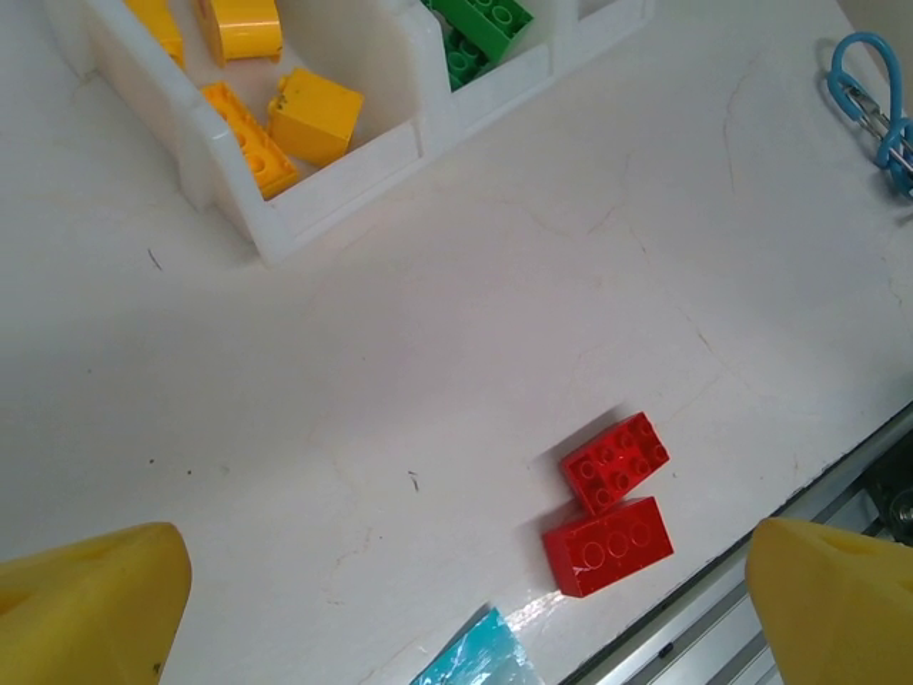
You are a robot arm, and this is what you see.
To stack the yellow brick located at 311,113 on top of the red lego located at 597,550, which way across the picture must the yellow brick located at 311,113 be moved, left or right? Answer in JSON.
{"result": "right"}
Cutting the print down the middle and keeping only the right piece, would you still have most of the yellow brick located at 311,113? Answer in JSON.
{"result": "no"}
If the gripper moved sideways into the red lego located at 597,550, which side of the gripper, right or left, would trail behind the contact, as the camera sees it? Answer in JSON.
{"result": "left"}
